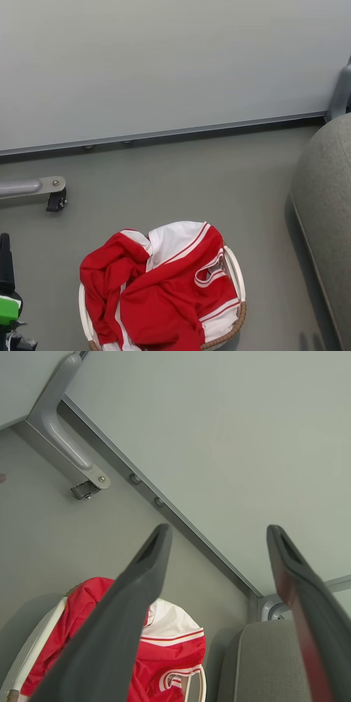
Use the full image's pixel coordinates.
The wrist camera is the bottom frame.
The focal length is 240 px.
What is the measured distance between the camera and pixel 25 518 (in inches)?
20.23

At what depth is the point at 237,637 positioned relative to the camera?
26.40 inches

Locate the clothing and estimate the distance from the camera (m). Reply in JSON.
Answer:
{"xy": [173, 653], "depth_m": 0.439}

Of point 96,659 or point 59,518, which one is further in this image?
point 59,518

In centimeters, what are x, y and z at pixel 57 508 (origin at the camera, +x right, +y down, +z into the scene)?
(-25.9, -4.1, 56.9)

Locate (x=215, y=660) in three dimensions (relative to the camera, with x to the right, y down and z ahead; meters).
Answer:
(0.122, 0.403, 0.717)

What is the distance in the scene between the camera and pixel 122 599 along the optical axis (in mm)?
75

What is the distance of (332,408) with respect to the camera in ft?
1.413

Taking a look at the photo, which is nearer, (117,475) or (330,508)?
(330,508)

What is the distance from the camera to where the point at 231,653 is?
650 millimetres

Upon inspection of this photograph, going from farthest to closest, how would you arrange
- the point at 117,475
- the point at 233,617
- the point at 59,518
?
the point at 233,617 > the point at 117,475 > the point at 59,518

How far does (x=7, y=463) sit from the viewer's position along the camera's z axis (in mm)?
532

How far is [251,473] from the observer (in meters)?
0.586

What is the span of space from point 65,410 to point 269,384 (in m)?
0.519

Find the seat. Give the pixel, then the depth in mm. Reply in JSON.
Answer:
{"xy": [266, 658], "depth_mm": 558}

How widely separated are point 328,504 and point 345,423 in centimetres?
21.4

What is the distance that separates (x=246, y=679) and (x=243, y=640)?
10.4 centimetres

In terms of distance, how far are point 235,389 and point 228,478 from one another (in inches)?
8.45

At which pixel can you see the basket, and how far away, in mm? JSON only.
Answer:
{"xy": [34, 647], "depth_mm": 301}

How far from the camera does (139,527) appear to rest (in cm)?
71.4
